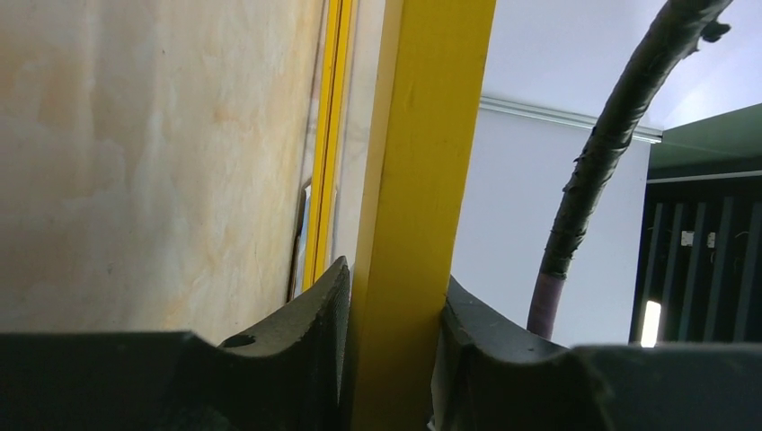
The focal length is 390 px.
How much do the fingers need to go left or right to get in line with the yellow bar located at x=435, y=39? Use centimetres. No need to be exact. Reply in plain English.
Just about 1cm right.
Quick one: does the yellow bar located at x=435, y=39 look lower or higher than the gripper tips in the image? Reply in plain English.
The yellow bar located at x=435, y=39 is higher in the image.
